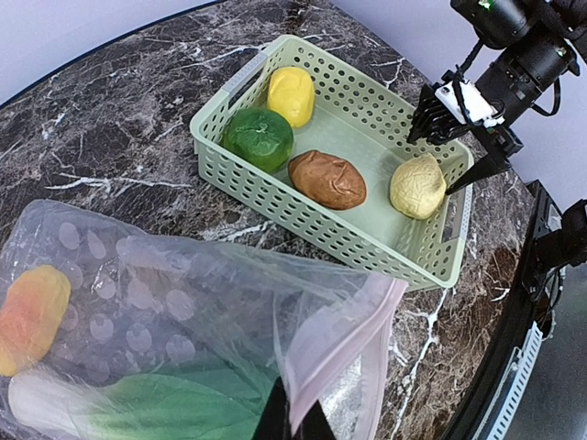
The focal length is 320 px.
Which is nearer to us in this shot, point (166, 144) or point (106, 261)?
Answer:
point (106, 261)
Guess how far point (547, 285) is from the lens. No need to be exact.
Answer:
43 cm
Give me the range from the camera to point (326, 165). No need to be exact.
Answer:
31 cm
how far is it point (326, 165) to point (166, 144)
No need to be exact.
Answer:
18 cm
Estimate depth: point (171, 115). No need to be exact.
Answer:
35 cm
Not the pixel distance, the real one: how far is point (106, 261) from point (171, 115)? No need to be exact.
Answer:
19 cm
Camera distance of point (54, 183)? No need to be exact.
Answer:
28 cm
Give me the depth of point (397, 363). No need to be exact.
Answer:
32 cm
